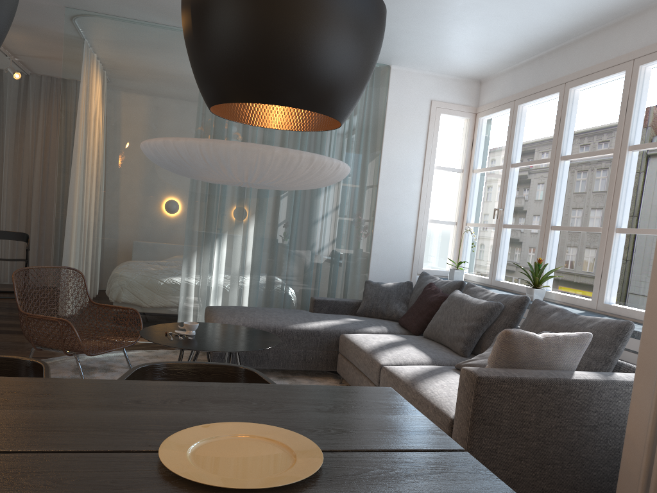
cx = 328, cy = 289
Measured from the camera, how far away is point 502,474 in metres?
2.46

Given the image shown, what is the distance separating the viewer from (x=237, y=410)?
61.1 inches

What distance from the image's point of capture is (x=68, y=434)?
4.19 ft

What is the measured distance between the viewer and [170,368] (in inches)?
79.1

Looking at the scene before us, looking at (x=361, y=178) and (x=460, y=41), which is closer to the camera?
(x=460, y=41)

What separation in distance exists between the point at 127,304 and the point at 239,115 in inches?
164

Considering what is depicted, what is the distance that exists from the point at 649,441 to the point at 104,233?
4.38m

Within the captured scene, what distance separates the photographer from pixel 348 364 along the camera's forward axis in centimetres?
412

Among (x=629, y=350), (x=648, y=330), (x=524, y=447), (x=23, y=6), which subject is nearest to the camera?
(x=648, y=330)

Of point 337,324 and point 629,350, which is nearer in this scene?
point 629,350

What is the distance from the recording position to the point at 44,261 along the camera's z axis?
7615 mm

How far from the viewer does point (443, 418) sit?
2.62m

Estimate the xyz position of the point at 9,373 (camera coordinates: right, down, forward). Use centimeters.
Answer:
(-105, 28, 188)

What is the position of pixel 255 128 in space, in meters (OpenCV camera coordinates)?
(-0.67, -1.47, 5.17)

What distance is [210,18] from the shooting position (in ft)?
3.30

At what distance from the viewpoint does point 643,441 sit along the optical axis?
222cm

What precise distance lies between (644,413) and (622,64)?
262 cm

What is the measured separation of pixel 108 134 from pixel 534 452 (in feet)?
13.8

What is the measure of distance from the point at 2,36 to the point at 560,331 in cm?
294

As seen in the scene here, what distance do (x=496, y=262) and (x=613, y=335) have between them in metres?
2.30

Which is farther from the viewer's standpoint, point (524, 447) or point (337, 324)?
point (337, 324)

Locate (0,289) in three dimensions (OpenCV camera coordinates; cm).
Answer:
(-421, 1, 728)

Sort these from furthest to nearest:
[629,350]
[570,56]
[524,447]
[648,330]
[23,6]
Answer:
[23,6] → [570,56] → [629,350] → [524,447] → [648,330]
